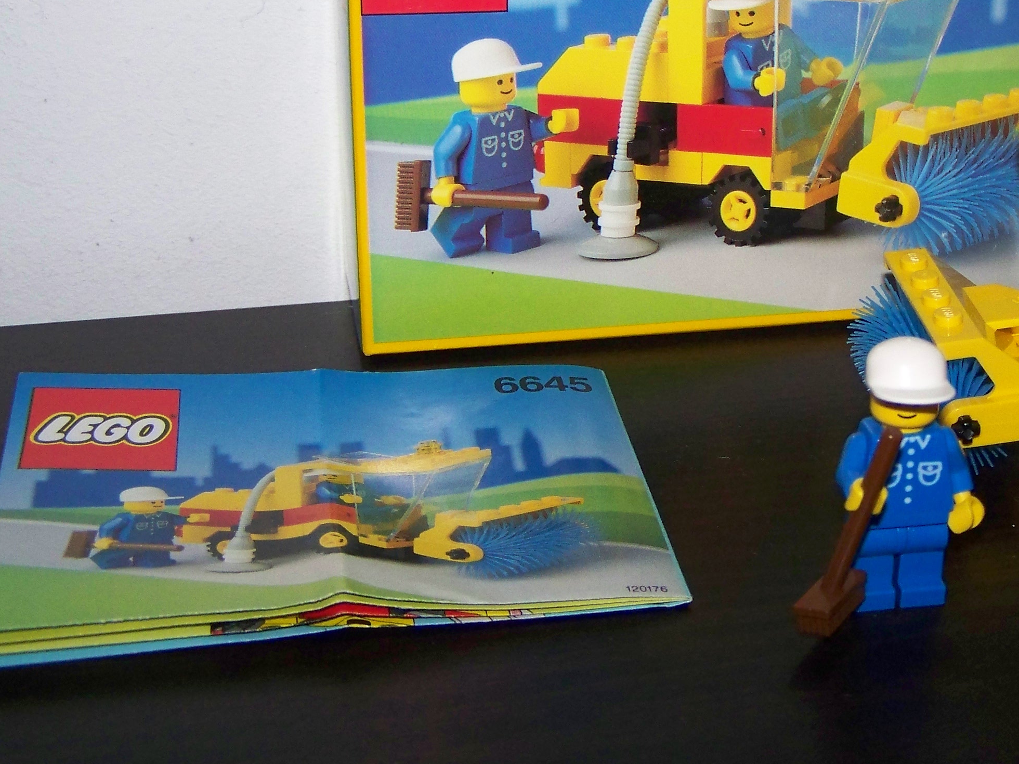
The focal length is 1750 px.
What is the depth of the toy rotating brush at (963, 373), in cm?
31.3
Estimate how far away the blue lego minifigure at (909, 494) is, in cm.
25.6
